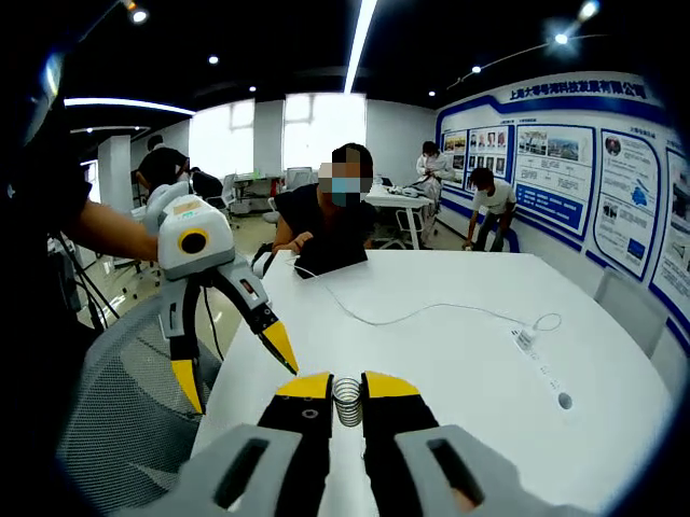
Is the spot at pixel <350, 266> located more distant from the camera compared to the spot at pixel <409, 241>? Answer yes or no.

No.

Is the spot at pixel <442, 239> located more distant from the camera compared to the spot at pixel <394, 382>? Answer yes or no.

Yes.

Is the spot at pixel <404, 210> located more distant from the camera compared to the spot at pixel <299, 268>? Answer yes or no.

Yes.

